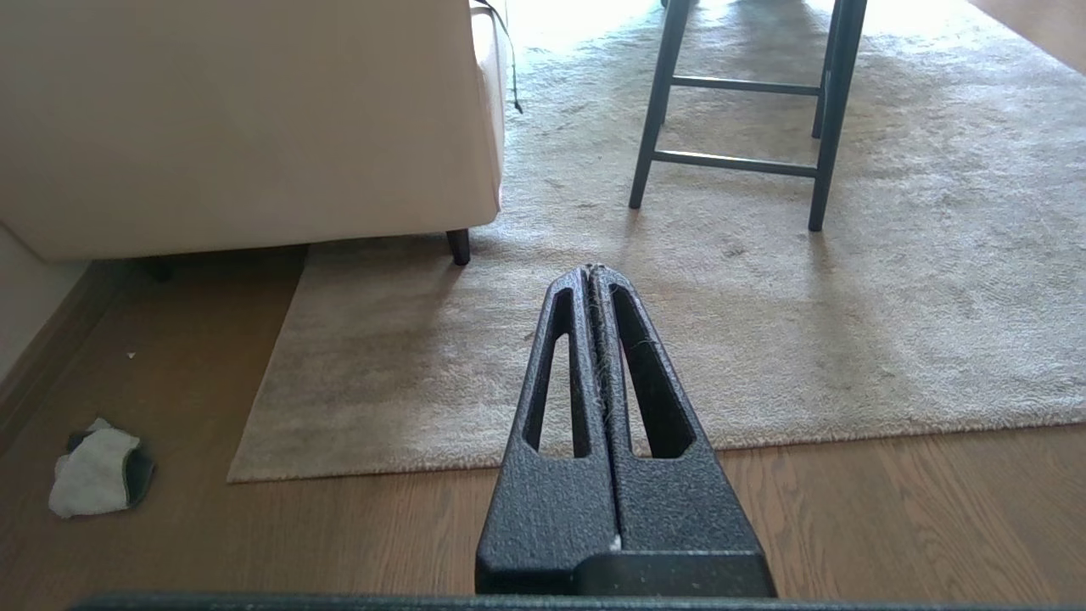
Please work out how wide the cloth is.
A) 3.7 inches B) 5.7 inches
B) 5.7 inches
